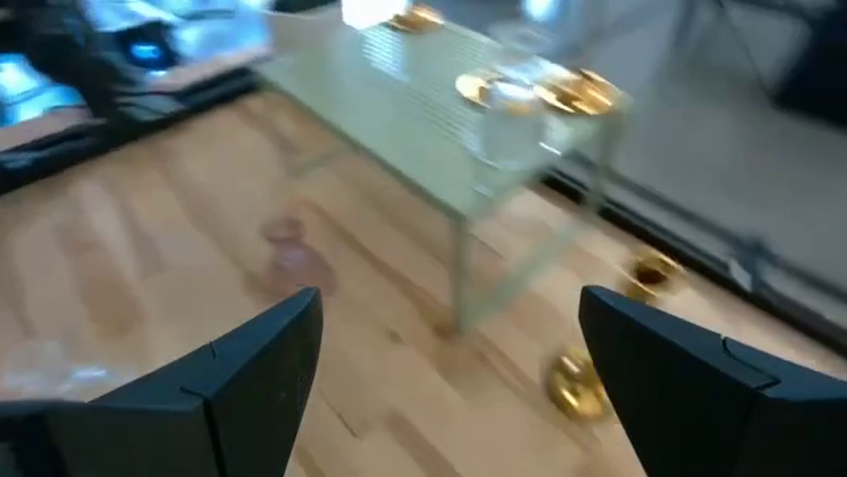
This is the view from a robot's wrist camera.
does the gold candle stick holder at (654, 272) fall within 0.4 m of gripper tips
Yes.
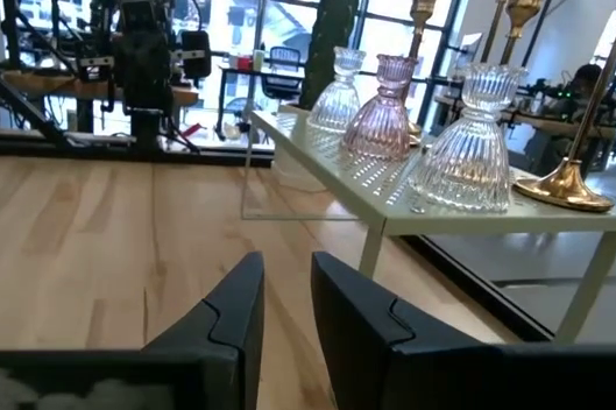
does the gold holder at (559, 190) fall within 0.5 m of gripper tips
Yes.
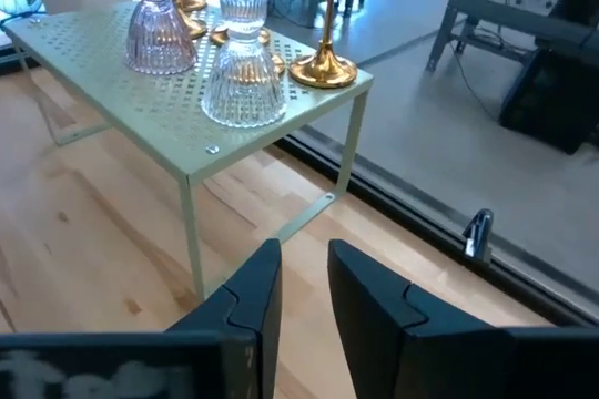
does the gold holder at (322, 70) fall within 0.2 m of gripper tips
No.
